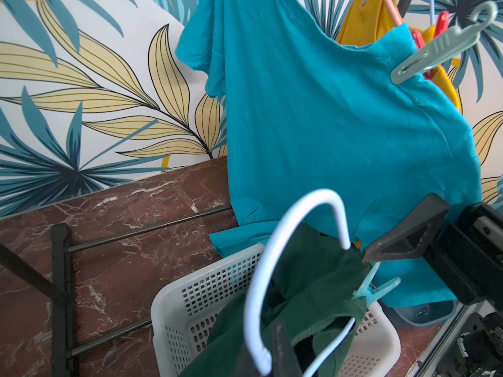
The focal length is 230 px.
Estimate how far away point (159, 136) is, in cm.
61.7
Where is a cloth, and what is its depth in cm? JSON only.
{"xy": [321, 119], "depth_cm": 29.6}
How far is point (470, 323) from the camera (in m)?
0.521
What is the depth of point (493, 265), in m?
0.172
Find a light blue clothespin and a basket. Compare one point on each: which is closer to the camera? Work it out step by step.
Light blue clothespin: pixel (455, 39), depth ≈ 15.7 cm
Basket: pixel (189, 302), depth ≈ 40.4 cm
Comparison: 15.7 < 40.4
Answer: light blue clothespin
